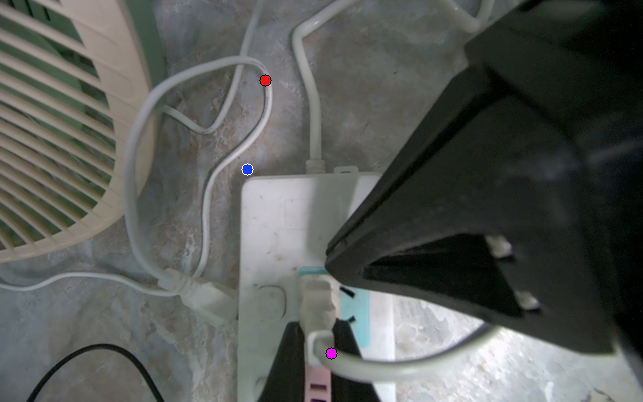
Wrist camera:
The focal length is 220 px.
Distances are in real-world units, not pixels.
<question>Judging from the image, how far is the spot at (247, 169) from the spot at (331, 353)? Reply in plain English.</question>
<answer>Estimated: 11.1 cm.</answer>
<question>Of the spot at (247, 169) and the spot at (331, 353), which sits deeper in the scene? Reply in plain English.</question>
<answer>The spot at (247, 169) is the farther one.</answer>
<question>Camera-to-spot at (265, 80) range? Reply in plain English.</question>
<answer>The camera is 14.7 cm from the spot at (265, 80).</answer>
